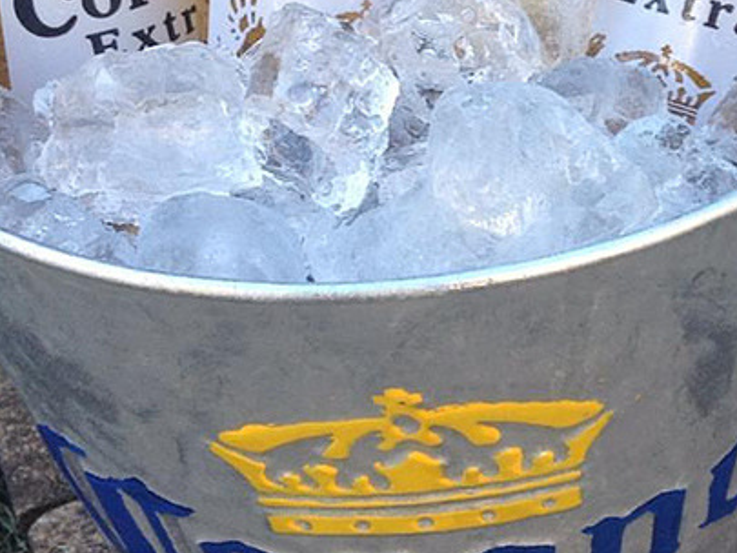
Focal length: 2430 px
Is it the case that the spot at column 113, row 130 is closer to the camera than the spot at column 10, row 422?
yep
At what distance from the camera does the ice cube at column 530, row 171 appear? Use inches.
about 18.4 inches
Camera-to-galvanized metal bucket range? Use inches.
about 18.5 inches
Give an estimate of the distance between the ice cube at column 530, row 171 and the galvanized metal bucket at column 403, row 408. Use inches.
about 2.1 inches
